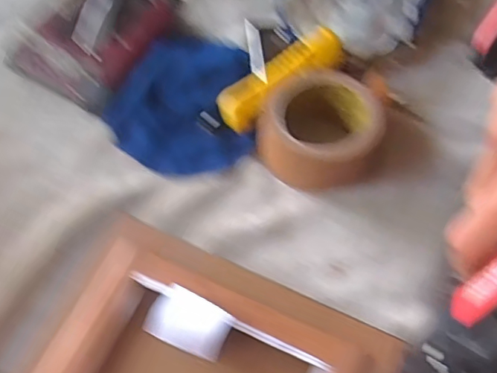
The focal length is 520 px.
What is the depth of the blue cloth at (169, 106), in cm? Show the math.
Opposite edges: (113, 133), (252, 134)
Actual span ≈ 13.7 cm
Apparent span = √((252 - 113)² + (134 - 133)²) = 139 px
Distance from the camera = focal length × actual span / apparent span = 520 × 13.7 / 139 = 51.3 cm
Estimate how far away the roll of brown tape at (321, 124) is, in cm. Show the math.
Opposite edges: (256, 129), (386, 129)
Actual span ≈ 11.6 cm
Apparent span = 386 - 256 = 130 px
Distance from the camera = focal length × actual span / apparent span = 520 × 11.6 / 130 = 46.4 cm
